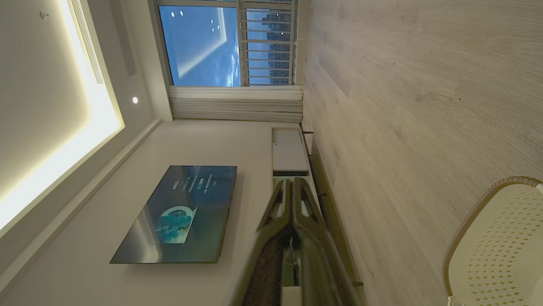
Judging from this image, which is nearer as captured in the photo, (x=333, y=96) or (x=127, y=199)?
(x=333, y=96)

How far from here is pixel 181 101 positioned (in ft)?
13.43

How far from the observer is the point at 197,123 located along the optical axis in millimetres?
4044

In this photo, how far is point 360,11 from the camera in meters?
1.40

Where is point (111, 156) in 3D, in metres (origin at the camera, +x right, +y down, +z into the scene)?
(-1.977, 0.044, 3.275)

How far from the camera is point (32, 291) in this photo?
176.9 cm

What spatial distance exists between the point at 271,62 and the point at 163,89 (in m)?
1.78

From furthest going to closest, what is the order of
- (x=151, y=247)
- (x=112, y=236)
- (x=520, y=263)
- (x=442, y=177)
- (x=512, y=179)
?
(x=112, y=236) > (x=151, y=247) > (x=442, y=177) > (x=520, y=263) > (x=512, y=179)

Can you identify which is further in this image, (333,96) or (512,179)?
(333,96)

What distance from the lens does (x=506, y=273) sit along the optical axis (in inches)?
18.16

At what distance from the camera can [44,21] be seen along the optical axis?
2.63m

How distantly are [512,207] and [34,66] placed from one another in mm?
3527

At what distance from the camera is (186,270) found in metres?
1.81

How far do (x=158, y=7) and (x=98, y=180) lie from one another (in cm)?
286.8

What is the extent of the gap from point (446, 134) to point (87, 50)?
12.399ft

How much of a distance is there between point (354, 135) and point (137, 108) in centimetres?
347.7

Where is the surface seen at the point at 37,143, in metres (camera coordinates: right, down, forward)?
(-2.176, -0.091, 2.454)

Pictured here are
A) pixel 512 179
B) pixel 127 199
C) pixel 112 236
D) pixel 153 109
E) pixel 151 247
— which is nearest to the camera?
pixel 512 179

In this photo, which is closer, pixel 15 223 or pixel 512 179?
pixel 512 179

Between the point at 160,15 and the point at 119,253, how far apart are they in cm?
375.2

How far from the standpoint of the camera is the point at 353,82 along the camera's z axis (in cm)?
154.5

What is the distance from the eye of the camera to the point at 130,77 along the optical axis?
12.435 feet

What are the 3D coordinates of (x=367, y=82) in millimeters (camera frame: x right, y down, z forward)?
(518, -376, 1315)
